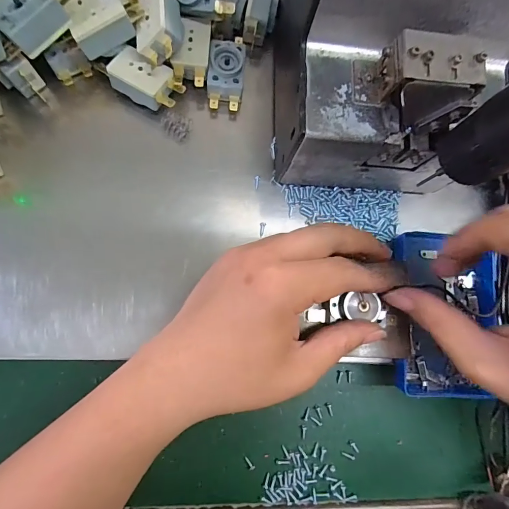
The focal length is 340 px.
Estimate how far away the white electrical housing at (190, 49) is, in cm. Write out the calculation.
Endpoints: (193, 20), (180, 83)
True size ≈ 4.7 cm
Apparent size = √((193 - 180)² + (83 - 20)²) = 64 px
Distance from the camera = focal length · true size / apparent size = 340 · 4.7 / 64 = 25.0 cm
